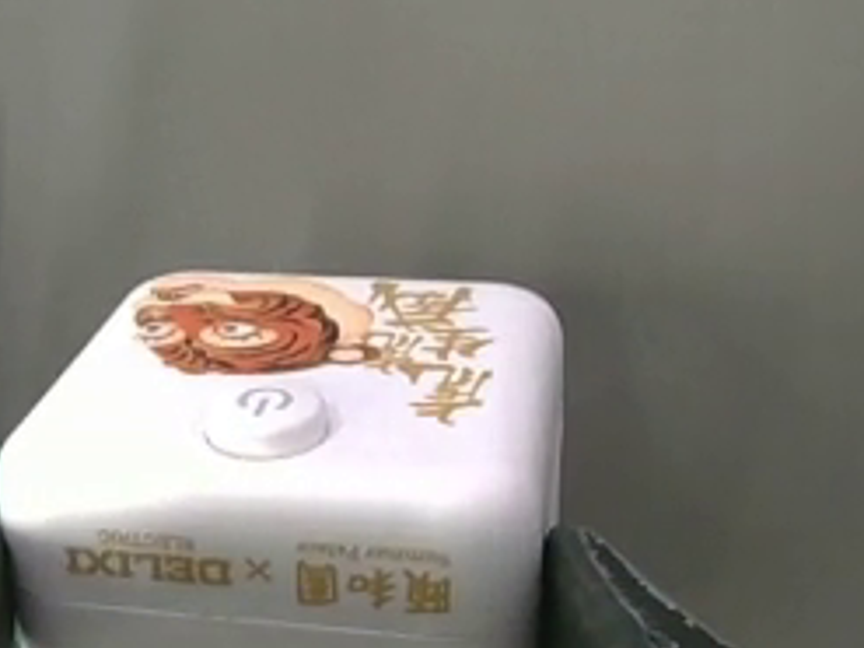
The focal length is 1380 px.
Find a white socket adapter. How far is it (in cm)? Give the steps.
Position in the image: (281, 492)
Edge pixels: (20, 579), (536, 608)
Size in the image = sqrt((536 - 20)**2 + (608 - 579)**2) = 517 px
Physical size ~ 5.0 cm
Distance from the camera = focal length * physical size / size in the image = 1380 * 5.0 / 517 = 13.3 cm
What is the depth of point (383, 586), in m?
0.127
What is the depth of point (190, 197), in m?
0.258
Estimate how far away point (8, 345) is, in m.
0.282
